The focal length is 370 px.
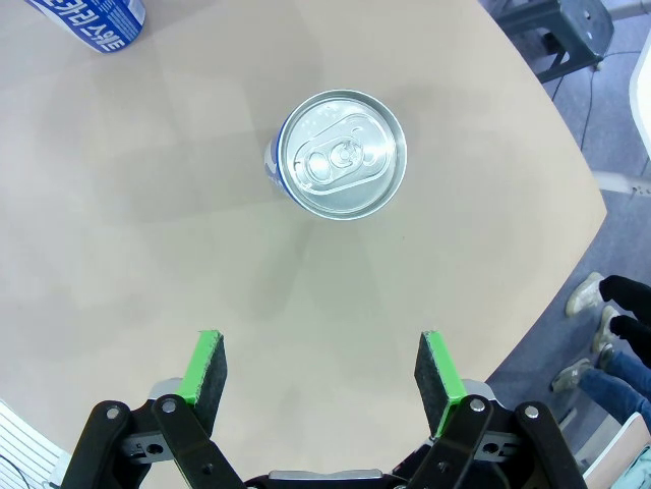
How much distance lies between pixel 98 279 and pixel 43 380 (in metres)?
0.13

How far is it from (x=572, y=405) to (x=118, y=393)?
8.038 ft

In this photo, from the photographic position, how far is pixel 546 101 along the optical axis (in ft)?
0.96

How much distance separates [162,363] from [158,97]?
0.21 metres

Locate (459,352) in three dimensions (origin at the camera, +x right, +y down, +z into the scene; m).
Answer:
(0.130, 0.099, 0.335)

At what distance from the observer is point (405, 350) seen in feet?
1.05

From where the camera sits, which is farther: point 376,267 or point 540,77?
point 540,77

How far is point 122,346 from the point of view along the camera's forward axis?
10.41 inches

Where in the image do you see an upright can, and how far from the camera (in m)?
(341, 155), 0.139 m

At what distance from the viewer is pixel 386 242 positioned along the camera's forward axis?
0.957 ft

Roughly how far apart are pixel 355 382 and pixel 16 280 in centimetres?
31.7

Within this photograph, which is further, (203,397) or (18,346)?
(18,346)

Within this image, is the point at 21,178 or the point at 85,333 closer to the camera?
the point at 21,178

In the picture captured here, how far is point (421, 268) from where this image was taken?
304 mm

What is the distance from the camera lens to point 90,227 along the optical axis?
0.24 m

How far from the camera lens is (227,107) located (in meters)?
0.24

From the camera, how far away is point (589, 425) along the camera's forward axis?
1.95 metres

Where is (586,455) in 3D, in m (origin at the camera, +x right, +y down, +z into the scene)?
(2.128, 1.674, 2.117)
